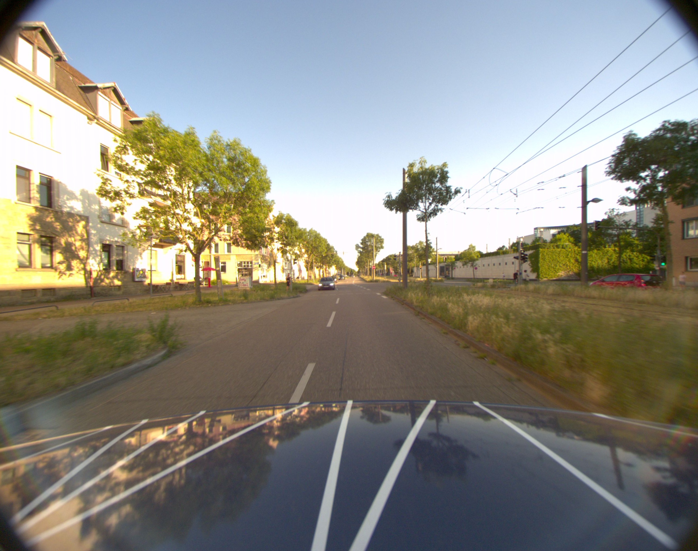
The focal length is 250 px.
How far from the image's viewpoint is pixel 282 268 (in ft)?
184

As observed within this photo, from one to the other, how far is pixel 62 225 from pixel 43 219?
87 centimetres

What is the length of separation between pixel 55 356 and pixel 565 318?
10.1 meters

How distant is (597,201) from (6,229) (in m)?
33.3

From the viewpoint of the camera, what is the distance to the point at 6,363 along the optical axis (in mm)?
4591

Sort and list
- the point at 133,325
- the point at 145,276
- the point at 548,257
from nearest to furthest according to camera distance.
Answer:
the point at 133,325 → the point at 145,276 → the point at 548,257

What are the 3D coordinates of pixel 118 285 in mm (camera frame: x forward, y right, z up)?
(17504, -16578, -538)

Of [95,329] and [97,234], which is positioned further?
[97,234]

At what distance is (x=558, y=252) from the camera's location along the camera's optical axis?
43.9 m

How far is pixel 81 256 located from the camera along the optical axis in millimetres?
15094

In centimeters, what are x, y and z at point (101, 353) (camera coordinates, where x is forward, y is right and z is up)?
(513, -521, -157)

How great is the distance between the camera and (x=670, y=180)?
10.8 meters

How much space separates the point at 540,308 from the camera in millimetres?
6108

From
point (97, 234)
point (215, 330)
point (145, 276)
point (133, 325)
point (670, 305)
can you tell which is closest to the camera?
point (215, 330)

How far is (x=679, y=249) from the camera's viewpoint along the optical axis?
25028mm

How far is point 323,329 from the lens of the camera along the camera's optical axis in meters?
7.54

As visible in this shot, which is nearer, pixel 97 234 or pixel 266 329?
pixel 266 329

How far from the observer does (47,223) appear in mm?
13429

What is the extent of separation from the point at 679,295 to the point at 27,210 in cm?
3041

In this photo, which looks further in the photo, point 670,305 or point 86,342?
point 670,305

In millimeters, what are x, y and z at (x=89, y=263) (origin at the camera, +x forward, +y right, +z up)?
(15477, -16512, 929)

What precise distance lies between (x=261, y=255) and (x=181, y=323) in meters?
36.4

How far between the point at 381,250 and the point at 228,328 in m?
39.9
